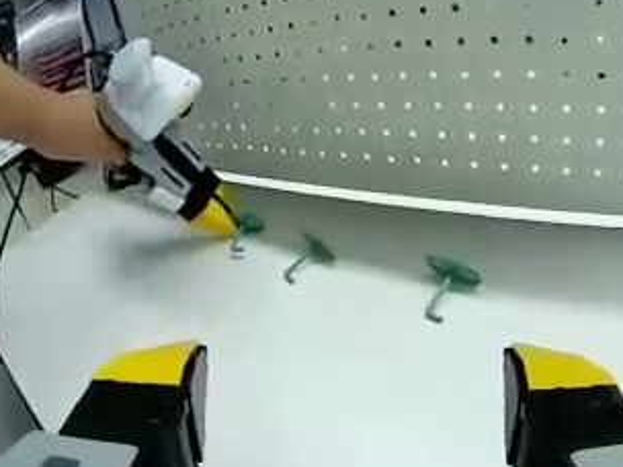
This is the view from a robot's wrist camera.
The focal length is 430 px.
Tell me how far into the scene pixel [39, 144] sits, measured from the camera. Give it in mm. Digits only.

326

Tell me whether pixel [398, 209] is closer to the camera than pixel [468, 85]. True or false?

false

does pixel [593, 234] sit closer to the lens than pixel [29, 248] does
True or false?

true

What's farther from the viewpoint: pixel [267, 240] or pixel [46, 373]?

pixel [267, 240]

